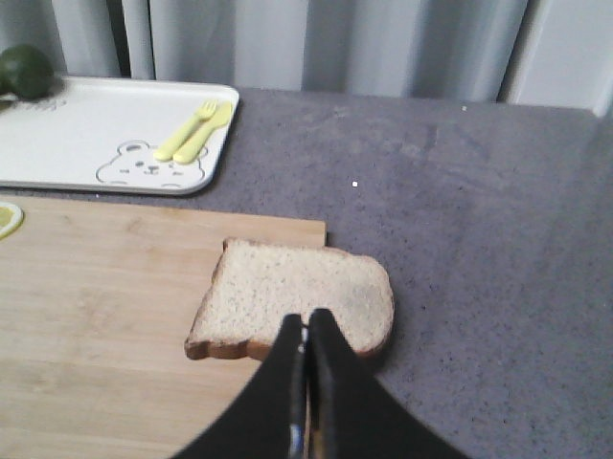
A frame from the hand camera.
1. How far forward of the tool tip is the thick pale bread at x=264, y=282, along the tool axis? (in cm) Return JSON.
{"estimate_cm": 21.9}
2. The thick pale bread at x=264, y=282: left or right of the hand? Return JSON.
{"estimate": "left"}
